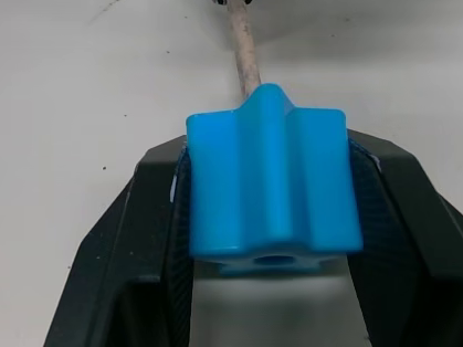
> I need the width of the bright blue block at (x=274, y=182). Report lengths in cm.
3.0 cm
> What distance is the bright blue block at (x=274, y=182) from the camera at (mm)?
73 mm
